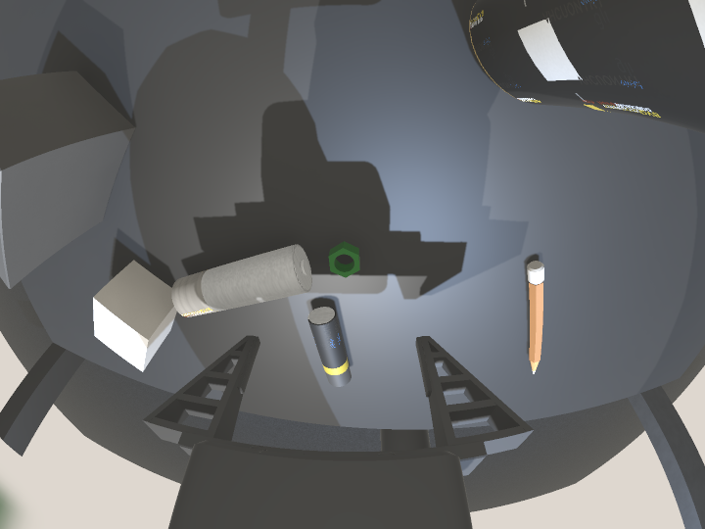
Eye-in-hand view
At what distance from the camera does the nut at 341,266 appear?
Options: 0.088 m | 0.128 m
0.128 m

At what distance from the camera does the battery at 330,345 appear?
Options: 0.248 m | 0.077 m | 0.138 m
0.138 m

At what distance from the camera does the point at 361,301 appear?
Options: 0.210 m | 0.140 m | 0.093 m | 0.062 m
0.140 m

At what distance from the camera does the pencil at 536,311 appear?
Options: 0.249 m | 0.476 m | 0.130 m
0.130 m

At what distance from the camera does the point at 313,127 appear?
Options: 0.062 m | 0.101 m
0.101 m

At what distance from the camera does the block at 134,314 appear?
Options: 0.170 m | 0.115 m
0.115 m

